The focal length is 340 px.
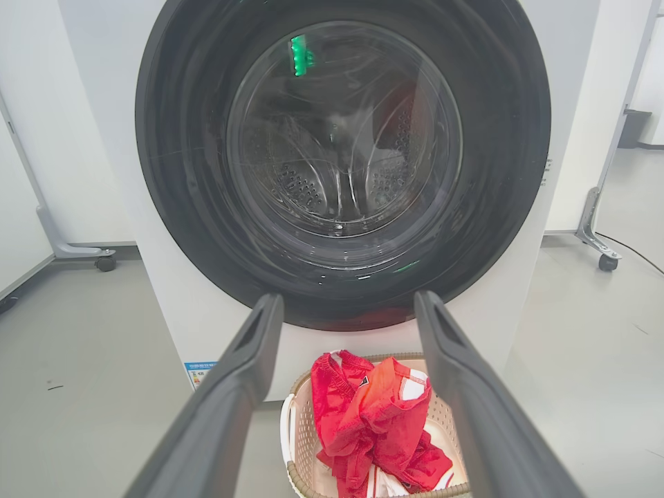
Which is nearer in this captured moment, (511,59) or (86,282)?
(511,59)

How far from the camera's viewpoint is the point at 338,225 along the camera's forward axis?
485 mm

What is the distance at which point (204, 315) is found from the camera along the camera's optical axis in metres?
0.55

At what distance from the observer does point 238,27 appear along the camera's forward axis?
0.36 m

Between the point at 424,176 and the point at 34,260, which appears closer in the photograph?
the point at 424,176

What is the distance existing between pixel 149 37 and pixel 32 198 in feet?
2.95

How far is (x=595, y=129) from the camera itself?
959 millimetres

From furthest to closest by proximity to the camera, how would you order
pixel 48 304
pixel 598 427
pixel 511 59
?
pixel 48 304, pixel 598 427, pixel 511 59

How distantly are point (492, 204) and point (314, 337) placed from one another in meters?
0.33

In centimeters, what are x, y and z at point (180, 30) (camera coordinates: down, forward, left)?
(-21.7, 34.2, 15.1)

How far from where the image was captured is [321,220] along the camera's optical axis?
483 mm

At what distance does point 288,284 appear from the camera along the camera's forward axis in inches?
18.57

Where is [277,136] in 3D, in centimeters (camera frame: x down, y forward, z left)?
(-14.5, 44.4, 6.9)

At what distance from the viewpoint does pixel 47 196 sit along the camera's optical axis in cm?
96.9

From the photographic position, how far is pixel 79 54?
1.204 feet

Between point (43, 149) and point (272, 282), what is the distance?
0.88 metres

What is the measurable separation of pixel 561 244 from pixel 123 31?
138.6 cm
